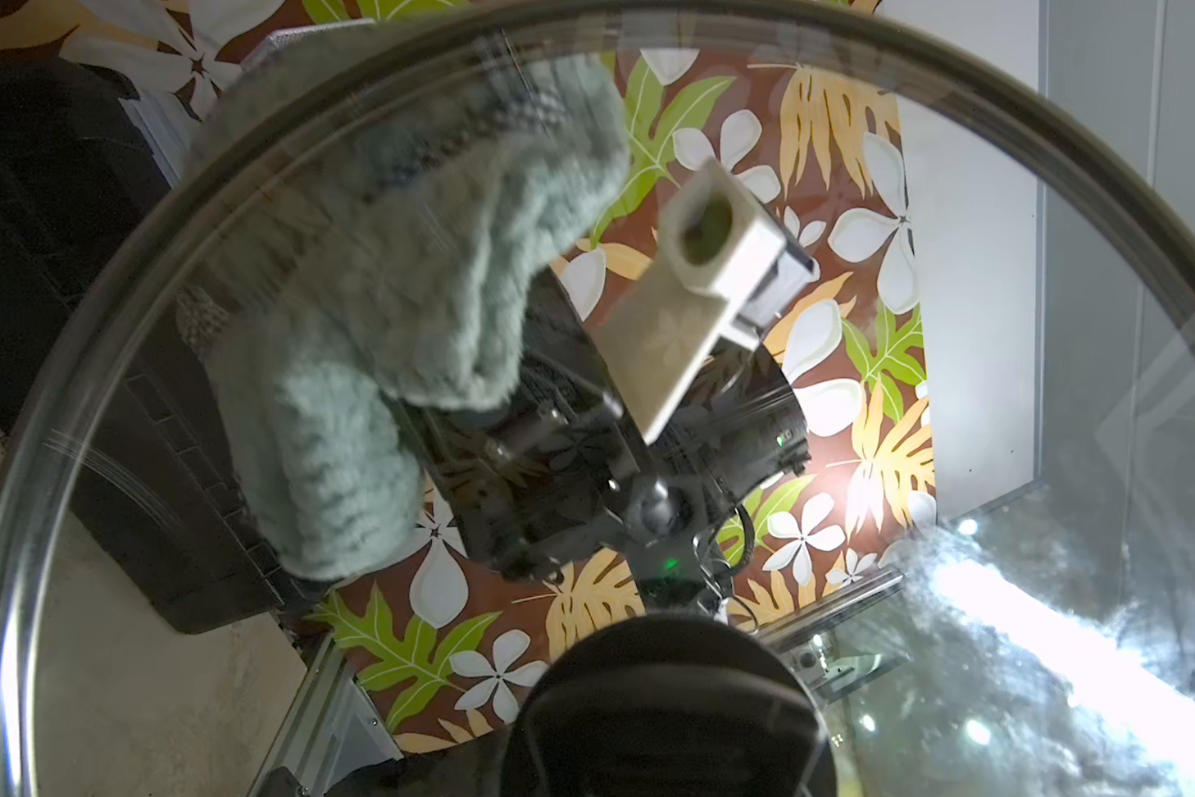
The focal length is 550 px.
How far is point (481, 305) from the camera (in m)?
0.120
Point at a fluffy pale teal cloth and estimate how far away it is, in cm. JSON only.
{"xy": [356, 298], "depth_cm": 12.2}
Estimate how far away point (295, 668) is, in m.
0.647
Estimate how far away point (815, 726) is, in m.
0.074
